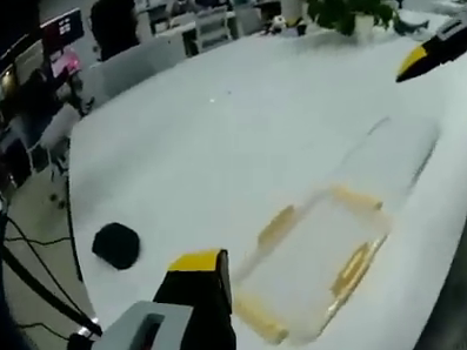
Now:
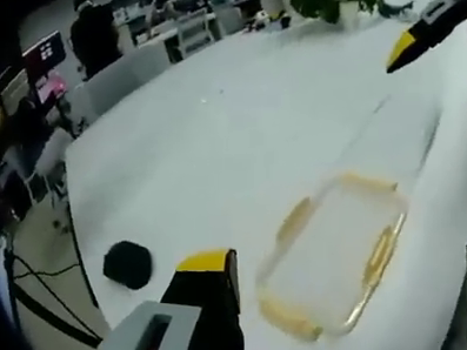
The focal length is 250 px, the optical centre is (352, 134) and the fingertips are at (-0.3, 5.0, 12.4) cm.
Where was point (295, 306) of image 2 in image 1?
[267, 308]
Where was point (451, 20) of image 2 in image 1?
[465, 40]
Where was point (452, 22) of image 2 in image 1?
[466, 43]
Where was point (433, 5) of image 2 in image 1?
[449, 23]
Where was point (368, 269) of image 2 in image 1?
[339, 281]
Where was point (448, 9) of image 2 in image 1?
[464, 29]
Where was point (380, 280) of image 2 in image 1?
[351, 293]
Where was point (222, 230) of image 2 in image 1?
[212, 227]
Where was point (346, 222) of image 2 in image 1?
[328, 234]
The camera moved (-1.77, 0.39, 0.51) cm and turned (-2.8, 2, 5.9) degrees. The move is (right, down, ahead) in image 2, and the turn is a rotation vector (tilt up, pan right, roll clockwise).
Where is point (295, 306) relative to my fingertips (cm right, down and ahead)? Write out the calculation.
In image 1: (267, 308)
Lens distortion: too large to triangulate
Depth: about 19.1 cm
Right of the camera: about -5.4 cm
Down from the camera: about 16.3 cm
From the fingertips = (right, down, depth) - fingertips = (-5.4, 16.3, 19.1) - (-0.3, 5.0, 12.4) = (-5.1, 11.3, 6.7) cm
Is that point where the fingertips would close? no
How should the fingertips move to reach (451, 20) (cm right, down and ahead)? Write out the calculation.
In image 1: (465, 40)
Lens distortion: too large to triangulate
Depth: about 23.0 cm
Right of the camera: about 10.5 cm
Down from the camera: about -12.2 cm
From the fingertips = (right, down, depth) - fingertips = (10.5, -12.2, 23.0) - (-0.3, 5.0, 12.4) = (10.8, -17.2, 10.6) cm
Is that point where the fingertips would close? no
